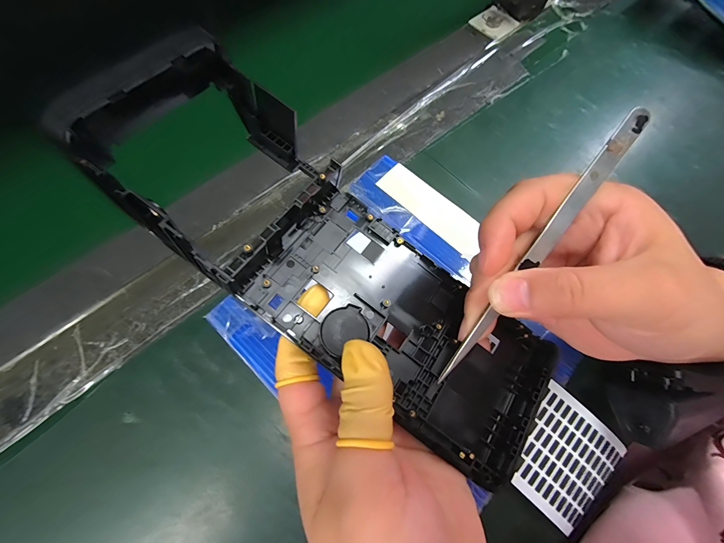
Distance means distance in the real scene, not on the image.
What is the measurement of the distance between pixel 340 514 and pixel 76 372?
0.208 m

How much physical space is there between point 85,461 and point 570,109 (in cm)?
46.4

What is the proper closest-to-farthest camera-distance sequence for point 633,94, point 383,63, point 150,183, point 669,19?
point 150,183, point 633,94, point 669,19, point 383,63

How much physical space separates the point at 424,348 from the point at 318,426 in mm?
58

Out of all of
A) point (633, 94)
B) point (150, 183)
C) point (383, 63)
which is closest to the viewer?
point (150, 183)

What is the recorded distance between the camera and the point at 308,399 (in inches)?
5.08

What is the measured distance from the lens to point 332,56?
552 mm

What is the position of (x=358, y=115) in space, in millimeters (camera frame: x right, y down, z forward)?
(-4, -142, 286)

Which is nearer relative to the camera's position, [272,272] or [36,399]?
[272,272]

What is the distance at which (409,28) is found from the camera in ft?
1.571

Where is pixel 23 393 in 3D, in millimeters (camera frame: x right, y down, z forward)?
(-213, 77, 198)

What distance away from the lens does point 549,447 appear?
0.189 meters

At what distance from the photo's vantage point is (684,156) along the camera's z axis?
11.34 inches

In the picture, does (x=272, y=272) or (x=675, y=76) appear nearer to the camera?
(x=272, y=272)

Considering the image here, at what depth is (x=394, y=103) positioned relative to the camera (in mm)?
293

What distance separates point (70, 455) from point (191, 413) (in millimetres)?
70

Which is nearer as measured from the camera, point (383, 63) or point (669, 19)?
point (669, 19)

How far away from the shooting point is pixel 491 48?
1.055 ft

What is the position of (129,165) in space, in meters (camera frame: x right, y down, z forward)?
(-0.179, -0.082, 0.242)

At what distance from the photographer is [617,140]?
122 millimetres

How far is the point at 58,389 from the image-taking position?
0.199m

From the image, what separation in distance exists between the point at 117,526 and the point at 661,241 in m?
0.299

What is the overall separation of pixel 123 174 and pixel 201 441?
20.3 centimetres
